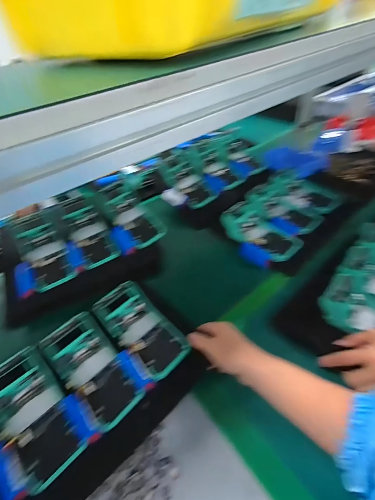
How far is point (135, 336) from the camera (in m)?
0.405
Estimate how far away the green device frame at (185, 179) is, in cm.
73.0
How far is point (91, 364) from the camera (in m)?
0.378
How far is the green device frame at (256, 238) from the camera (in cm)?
59.3
